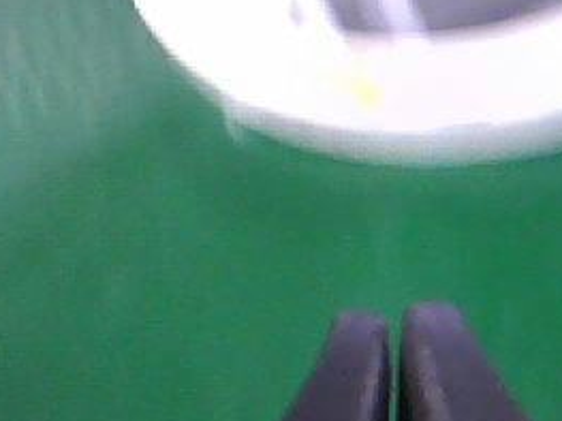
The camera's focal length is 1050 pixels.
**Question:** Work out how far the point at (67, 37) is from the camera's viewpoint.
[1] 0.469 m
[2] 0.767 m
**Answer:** 2

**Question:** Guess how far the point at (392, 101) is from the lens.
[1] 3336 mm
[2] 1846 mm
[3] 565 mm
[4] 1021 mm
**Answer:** 3

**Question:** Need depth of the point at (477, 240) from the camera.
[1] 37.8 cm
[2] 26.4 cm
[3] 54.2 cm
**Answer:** 3

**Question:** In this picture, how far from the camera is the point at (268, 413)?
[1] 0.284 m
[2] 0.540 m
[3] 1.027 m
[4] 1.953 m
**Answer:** 2

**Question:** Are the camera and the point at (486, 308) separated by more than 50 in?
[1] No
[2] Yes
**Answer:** 1

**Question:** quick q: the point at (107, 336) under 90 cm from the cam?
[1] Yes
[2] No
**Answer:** 1

